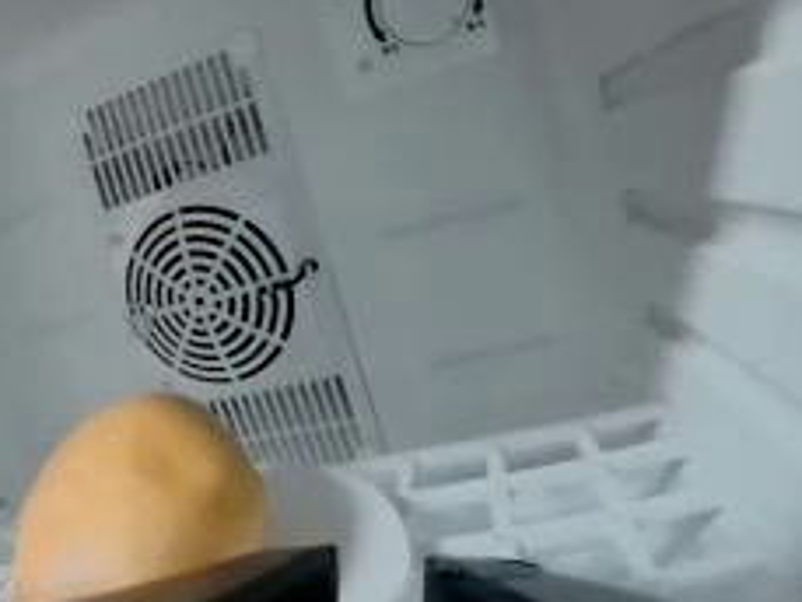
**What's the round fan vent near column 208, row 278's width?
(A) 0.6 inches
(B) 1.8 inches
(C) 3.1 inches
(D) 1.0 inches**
C

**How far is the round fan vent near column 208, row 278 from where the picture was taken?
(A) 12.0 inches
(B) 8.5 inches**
B

